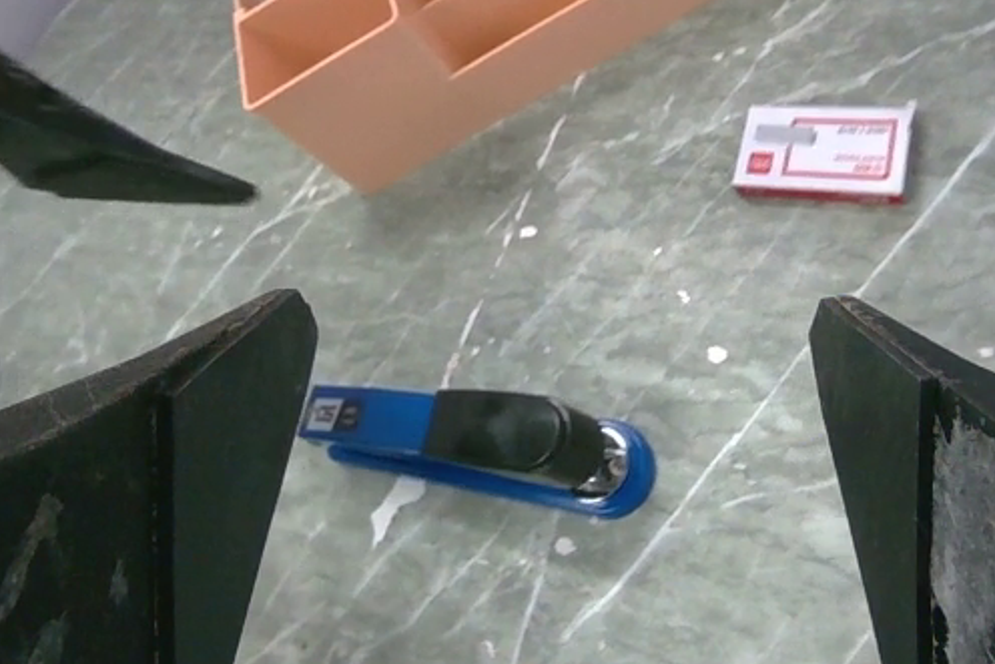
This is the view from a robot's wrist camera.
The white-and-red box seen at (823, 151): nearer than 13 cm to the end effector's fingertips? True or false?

false

